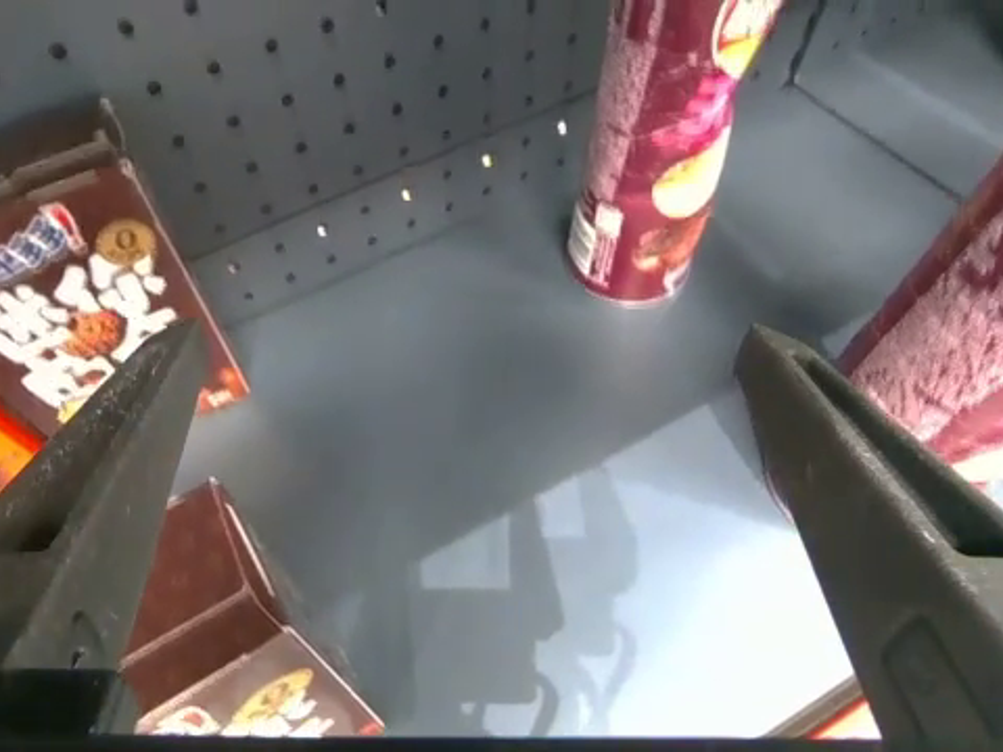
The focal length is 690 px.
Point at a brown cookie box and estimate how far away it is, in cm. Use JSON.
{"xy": [34, 295], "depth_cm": 25.1}
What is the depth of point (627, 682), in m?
0.263
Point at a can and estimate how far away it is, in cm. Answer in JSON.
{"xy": [684, 42], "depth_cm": 23.8}
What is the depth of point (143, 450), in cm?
9.2
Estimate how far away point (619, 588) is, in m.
0.283
